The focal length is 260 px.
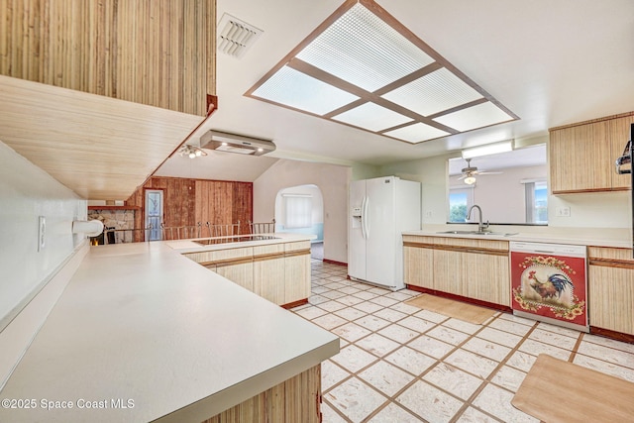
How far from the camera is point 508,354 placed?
2.08 metres

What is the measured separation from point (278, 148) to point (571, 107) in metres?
3.14

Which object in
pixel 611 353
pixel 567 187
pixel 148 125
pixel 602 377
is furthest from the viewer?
pixel 567 187

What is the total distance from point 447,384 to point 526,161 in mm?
6288

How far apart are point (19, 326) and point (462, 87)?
2.47 metres

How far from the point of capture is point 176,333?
663mm

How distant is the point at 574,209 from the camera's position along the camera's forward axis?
9.60ft

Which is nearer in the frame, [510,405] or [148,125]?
[148,125]

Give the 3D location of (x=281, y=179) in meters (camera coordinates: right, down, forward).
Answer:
(-0.99, -0.89, 7.32)

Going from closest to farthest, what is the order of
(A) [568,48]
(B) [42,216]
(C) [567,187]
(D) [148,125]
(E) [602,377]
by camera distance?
(D) [148,125] < (B) [42,216] < (A) [568,48] < (E) [602,377] < (C) [567,187]

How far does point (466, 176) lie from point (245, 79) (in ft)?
12.6

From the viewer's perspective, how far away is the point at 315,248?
8562 mm

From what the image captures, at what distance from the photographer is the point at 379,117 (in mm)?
2428

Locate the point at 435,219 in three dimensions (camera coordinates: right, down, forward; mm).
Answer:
(1911, 128, 4191)

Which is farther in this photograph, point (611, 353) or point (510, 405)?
point (611, 353)

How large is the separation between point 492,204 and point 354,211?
521 cm

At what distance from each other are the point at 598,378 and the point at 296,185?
19.8ft

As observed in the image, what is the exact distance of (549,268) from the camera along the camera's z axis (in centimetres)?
265

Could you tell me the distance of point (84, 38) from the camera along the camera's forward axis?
0.37 m

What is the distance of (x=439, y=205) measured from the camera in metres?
4.14

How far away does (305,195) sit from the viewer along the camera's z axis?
9500 mm

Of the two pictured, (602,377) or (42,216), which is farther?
(602,377)

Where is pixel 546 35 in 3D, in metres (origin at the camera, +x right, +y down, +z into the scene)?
(1.22, -0.94, 1.38)
